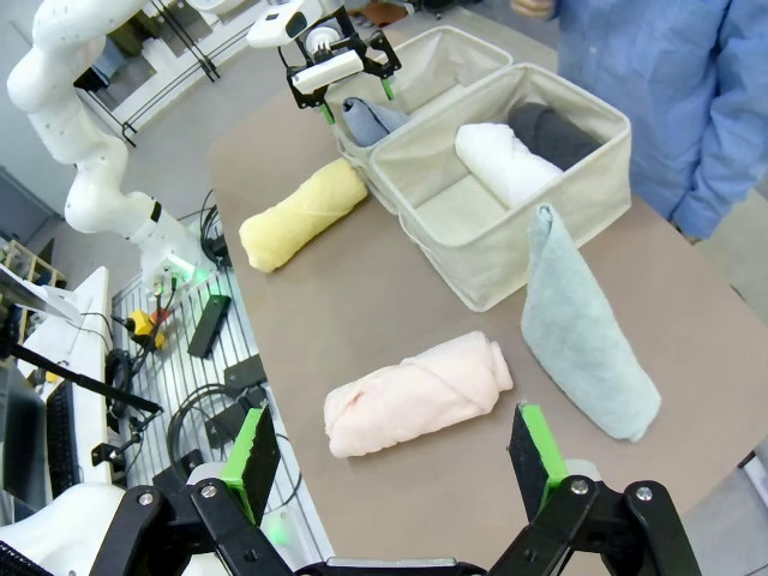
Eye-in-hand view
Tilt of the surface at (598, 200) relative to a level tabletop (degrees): 88 degrees
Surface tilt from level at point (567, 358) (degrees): 72 degrees
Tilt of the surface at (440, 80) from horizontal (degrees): 85 degrees
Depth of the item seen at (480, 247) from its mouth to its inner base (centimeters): 13.8 cm
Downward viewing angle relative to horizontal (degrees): 53 degrees
